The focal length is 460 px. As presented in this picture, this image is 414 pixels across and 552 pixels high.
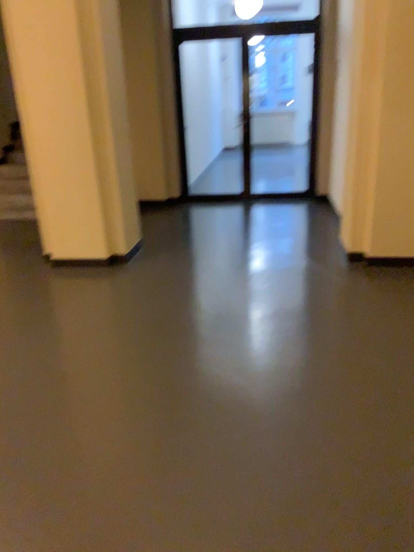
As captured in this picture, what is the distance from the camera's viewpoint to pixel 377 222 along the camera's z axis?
382 centimetres

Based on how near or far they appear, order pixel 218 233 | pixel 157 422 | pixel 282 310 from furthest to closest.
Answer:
pixel 218 233
pixel 282 310
pixel 157 422

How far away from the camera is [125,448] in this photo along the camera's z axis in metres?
1.99

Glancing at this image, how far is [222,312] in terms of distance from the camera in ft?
10.4

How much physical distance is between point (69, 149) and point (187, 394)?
2608 millimetres

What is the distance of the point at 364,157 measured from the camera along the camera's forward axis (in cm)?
368

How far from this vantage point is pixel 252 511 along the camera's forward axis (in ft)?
5.44

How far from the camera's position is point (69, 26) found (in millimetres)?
3664

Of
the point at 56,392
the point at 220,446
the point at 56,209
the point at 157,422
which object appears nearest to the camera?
the point at 220,446

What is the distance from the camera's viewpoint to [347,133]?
12.4ft

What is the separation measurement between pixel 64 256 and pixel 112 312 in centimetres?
124

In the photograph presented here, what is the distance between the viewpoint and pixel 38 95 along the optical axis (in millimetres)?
3760

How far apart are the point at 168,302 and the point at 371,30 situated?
2487mm

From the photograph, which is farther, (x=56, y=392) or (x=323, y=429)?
(x=56, y=392)

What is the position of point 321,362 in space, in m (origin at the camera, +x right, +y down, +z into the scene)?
(0.62, 0.50, 2.49)

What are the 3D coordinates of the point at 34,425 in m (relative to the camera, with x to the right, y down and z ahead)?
(-0.82, 0.74, 2.21)

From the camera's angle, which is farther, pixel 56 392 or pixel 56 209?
pixel 56 209

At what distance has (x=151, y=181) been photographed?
442 centimetres

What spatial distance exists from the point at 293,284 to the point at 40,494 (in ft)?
7.51

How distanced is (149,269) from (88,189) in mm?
908

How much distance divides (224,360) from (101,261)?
2.06 metres

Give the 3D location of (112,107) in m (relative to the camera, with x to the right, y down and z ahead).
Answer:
(-0.78, -1.34, 3.82)

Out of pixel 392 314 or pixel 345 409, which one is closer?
pixel 345 409
